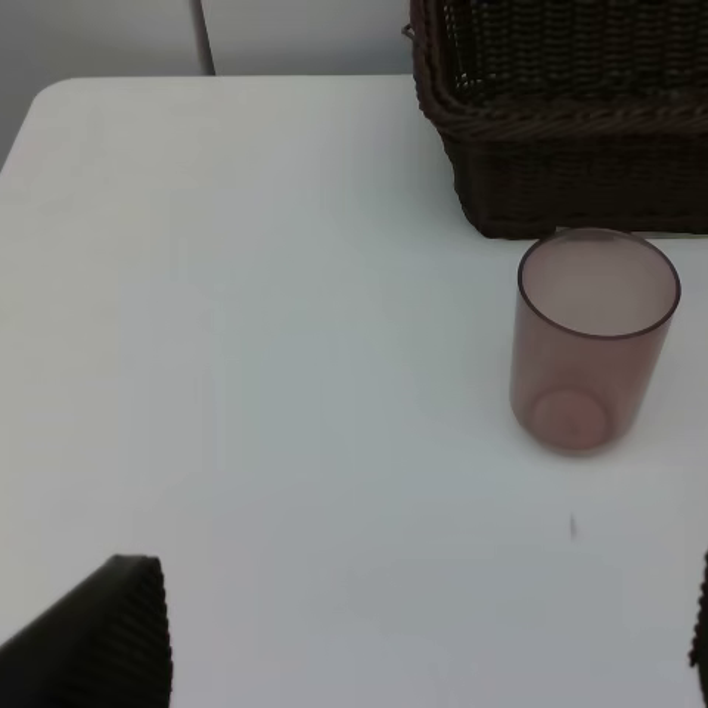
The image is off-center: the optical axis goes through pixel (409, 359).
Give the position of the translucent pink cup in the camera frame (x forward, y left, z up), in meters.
(0.407, -0.086, 0.031)
